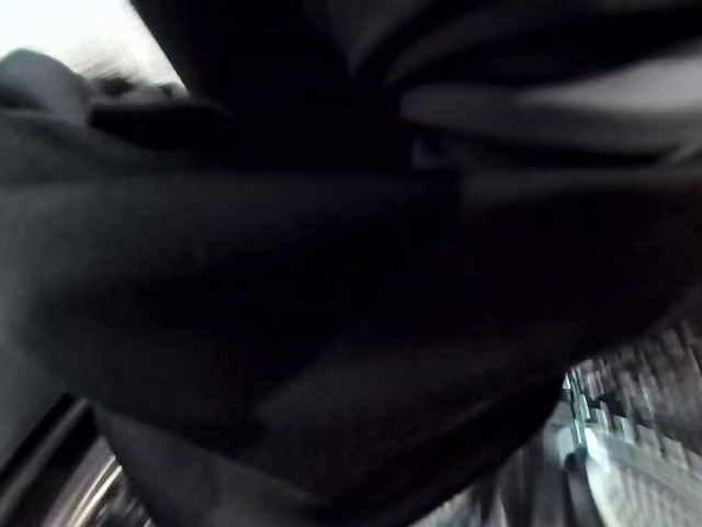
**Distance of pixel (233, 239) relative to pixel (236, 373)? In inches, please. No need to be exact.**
1

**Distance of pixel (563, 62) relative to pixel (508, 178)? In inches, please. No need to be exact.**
1

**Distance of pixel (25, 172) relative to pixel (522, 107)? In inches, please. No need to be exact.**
4

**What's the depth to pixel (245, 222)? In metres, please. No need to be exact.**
0.08

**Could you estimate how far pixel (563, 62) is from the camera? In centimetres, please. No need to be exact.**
8

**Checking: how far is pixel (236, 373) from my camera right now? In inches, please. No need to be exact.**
3

